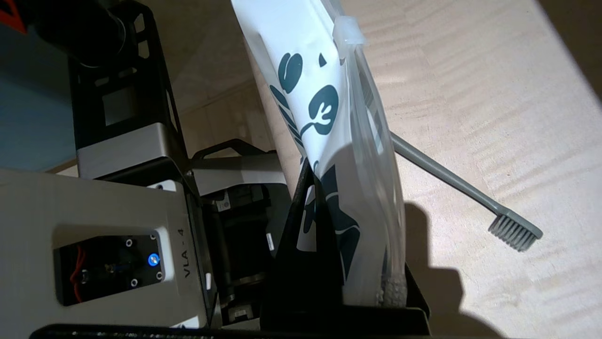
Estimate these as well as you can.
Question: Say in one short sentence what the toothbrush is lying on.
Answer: The toothbrush is on a pale, wood-look surface.

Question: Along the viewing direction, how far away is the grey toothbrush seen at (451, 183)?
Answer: roughly 19.6 centimeters

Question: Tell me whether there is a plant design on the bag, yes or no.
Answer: Yes, there is.

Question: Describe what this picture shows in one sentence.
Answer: A robot's black gripper holds a white zip bag with a dark green plant design above a pale wood-look surface, where a grey toothbrush lies.

